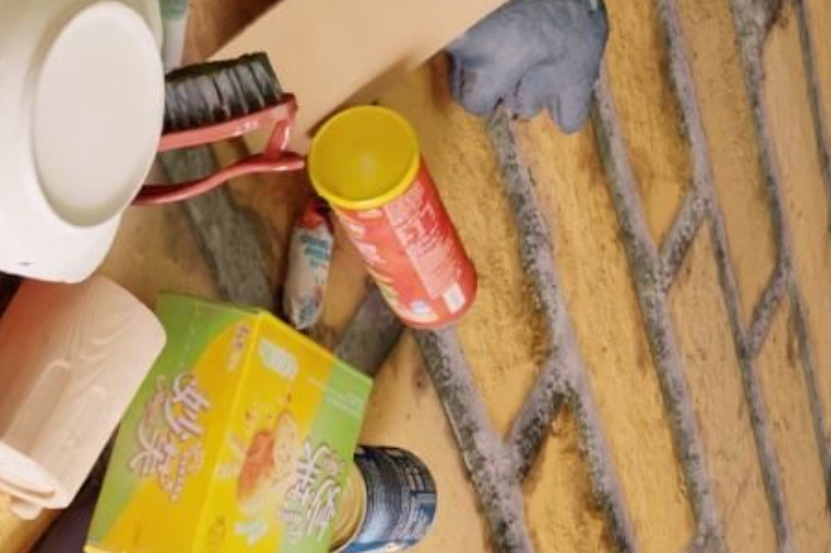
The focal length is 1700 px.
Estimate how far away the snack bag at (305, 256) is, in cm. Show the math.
Opposite edges: (319, 200), (297, 330)
Real size parallel to the image plane ≈ 8.8 cm
Size in pixels = √((319 − 297)² + (330 − 200)²) = 132 px
Distance = focal length × real size / size in pixels = 1700 × 8.8 / 132 = 113.3 cm
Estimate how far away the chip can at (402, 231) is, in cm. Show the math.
Opposite edges: (342, 110), (436, 328)
Real size parallel to the image plane ≈ 16.1 cm
Size in pixels = √((436 − 342)² + (328 − 110)²) = 237 px
Distance = focal length × real size / size in pixels = 1700 × 16.1 / 237 = 115.5 cm
